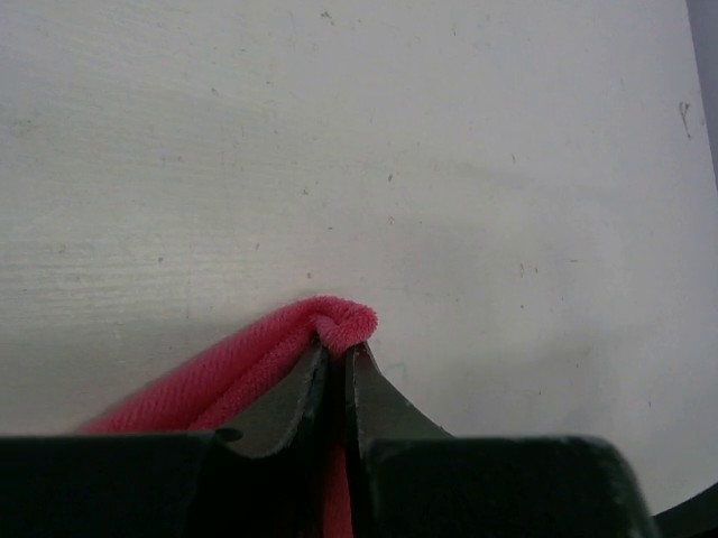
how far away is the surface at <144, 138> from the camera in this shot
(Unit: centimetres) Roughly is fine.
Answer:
13cm
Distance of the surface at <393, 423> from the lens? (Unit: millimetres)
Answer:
79mm
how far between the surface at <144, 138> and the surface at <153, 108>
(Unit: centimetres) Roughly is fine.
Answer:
1cm
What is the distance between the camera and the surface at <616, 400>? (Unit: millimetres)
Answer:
295mm
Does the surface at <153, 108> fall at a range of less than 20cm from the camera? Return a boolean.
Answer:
true
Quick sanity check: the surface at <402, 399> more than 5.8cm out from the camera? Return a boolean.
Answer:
true
